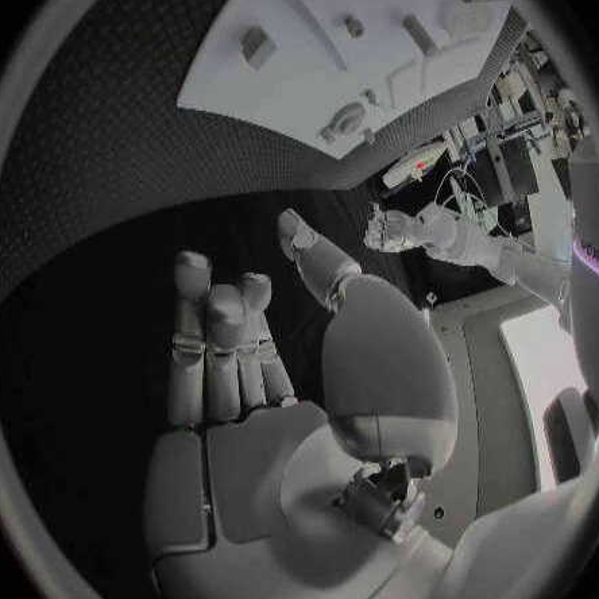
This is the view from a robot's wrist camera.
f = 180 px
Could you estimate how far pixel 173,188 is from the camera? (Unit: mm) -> 188
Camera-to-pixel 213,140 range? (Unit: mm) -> 166
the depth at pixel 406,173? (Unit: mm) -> 1382
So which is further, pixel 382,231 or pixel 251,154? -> pixel 382,231
